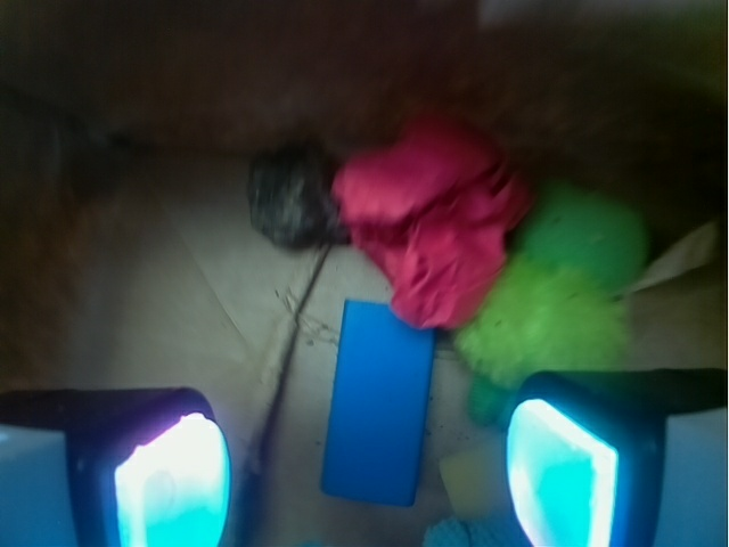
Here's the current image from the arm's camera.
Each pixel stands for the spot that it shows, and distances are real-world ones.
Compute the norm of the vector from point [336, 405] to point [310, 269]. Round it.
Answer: approx 2 inches
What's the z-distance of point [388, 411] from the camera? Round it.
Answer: The camera is 4 inches from point [388, 411].
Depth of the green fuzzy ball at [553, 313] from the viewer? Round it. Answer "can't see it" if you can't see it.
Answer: 4 inches.
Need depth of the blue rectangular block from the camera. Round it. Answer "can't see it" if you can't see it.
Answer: It's about 4 inches away.
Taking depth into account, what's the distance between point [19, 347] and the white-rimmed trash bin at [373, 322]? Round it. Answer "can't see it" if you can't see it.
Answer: can't see it
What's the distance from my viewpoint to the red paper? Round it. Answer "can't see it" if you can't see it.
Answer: About 4 inches from the camera.
